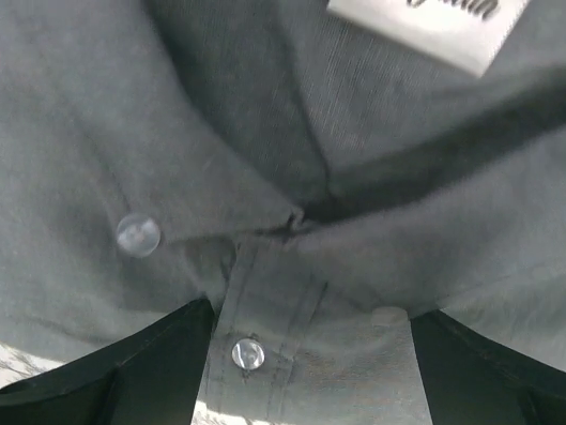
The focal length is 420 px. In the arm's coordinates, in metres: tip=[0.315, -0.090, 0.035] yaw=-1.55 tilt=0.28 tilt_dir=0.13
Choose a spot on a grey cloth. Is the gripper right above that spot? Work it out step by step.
Grey cloth: at (327, 176)
Going straight down, the gripper lands at: (310, 302)
Gap right in the picture ≈ 0.005 m
Gap up in the picture ≈ 0.046 m
Picture right, in the arm's axes = (cos(yaw), sin(yaw)) = (cos(-1.55), sin(-1.55)) = (0.021, -1.000)
Picture up, in the arm's axes = (-sin(yaw), cos(yaw)) = (1.000, 0.021)
Move = gap right * picture right + gap up * picture up = 0.005 * (0.021, -1.000) + 0.046 * (1.000, 0.021) = (0.046, -0.004) m
Target = tip + move = (0.315, -0.090) + (0.046, -0.004) = (0.361, -0.094) m
Length of the move = sqrt(0.046^2 + (-0.004)^2) = 0.046 m
Lined up (within 0.02 m)? 0.046 >= 0.02, so no
